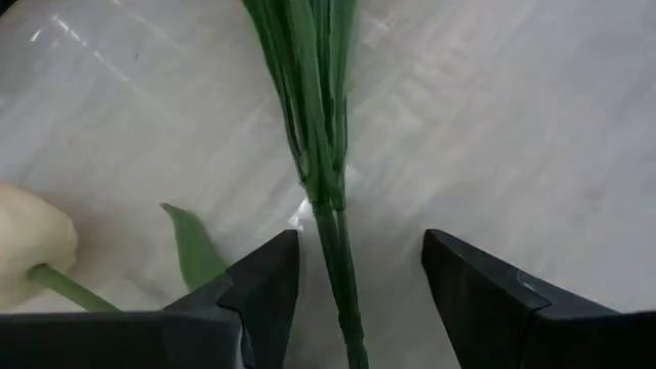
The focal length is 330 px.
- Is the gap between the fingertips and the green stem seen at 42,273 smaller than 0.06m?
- no
